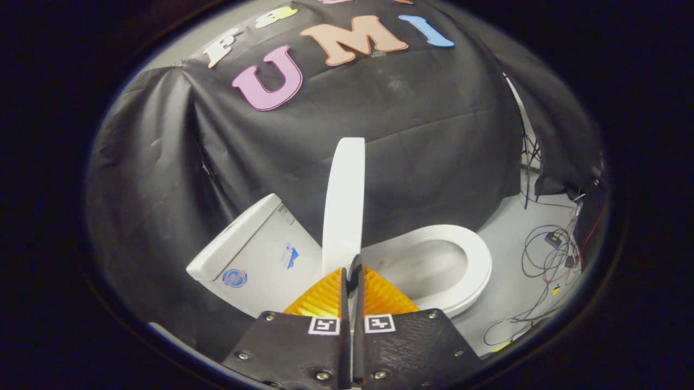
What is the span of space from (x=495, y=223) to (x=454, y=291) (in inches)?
34.51

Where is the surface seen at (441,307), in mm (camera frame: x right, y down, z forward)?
(190, 255, 275)

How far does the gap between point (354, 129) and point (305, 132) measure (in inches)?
7.91

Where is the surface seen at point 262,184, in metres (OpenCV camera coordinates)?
(-0.418, -0.093, 0.757)

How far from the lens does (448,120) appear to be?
0.585 meters

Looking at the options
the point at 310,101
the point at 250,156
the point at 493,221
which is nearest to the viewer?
the point at 310,101

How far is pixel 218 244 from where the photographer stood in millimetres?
268

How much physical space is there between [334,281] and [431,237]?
1.430 feet

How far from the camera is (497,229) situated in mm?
797

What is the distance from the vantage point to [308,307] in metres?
0.082

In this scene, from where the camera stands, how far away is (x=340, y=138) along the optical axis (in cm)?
66.4

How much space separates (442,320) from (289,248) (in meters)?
0.453

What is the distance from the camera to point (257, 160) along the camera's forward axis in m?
0.712

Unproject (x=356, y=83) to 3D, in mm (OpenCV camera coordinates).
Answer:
(20, -531, 547)

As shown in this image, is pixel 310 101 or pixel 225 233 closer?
pixel 225 233

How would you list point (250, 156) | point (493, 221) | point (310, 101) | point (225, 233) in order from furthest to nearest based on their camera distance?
point (493, 221) → point (250, 156) → point (310, 101) → point (225, 233)

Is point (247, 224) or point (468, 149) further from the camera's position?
point (468, 149)

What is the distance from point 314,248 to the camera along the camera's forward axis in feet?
1.825

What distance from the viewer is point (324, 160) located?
27.93 inches

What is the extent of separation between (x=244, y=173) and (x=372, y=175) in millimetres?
567

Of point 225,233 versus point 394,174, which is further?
point 394,174

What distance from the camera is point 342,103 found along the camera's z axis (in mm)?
594

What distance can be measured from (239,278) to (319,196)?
56.9cm
